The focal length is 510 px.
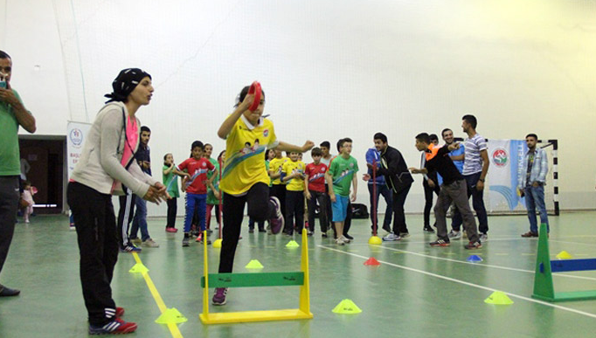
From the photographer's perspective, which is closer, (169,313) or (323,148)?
(169,313)

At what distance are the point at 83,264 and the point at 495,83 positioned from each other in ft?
60.4

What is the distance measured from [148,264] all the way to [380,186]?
6593 millimetres

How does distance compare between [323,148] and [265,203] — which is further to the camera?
[323,148]

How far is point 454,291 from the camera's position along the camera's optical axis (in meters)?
4.55

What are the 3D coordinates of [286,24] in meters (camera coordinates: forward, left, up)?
(17.03, 0.39, 4.85)

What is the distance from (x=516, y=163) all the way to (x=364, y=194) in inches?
197

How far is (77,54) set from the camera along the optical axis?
15114 millimetres

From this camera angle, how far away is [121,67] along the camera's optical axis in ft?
49.9

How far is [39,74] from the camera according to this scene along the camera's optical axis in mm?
15811

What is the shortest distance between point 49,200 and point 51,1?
8440mm

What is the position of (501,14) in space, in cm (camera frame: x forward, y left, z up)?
(1912, -762, 580)

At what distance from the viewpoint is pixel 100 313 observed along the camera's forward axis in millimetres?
3163

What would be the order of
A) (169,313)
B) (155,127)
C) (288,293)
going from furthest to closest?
1. (155,127)
2. (288,293)
3. (169,313)

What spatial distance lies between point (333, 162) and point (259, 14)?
956cm

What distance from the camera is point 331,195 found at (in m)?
8.49

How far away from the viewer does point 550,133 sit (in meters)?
19.2

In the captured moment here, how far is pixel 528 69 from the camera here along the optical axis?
62.9 feet

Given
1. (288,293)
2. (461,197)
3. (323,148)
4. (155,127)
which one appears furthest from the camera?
(155,127)

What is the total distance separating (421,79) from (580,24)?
7.07m

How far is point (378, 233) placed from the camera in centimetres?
1102

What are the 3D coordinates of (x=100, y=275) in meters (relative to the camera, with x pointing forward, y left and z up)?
(3.16, 1.23, -0.66)
